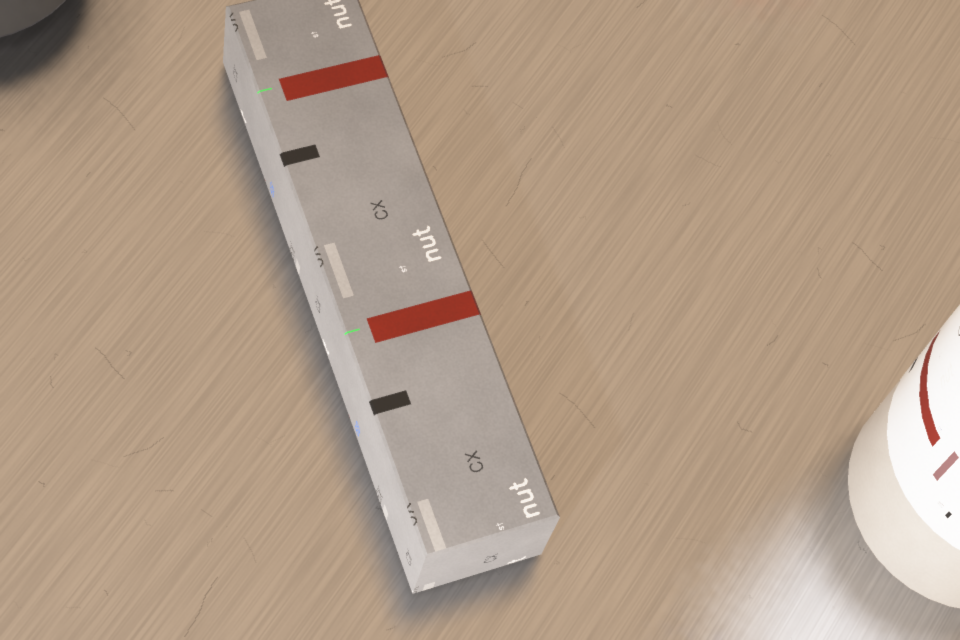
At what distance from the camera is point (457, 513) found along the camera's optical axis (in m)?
0.605

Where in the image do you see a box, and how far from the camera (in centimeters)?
(387, 291), 63.2 centimeters

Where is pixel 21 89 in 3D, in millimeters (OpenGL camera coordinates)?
(-147, 74, -682)

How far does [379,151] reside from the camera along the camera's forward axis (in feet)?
2.136

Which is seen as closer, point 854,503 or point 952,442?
point 952,442

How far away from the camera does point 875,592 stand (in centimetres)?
65.0

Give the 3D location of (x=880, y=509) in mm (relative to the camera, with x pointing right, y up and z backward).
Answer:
(120, -57, -640)

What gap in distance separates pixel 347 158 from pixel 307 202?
0.020m

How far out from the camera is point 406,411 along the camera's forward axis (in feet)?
2.022

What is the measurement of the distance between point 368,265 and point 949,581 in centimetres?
19.7

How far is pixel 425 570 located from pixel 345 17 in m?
0.179

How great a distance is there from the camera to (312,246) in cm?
63.6

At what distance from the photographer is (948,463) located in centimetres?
59.1

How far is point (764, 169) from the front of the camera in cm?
70.8

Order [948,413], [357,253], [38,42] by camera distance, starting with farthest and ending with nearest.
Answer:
[38,42] > [357,253] > [948,413]

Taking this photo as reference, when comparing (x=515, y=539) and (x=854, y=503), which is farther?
(x=854, y=503)

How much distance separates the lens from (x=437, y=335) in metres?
0.628

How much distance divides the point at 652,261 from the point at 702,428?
59 millimetres
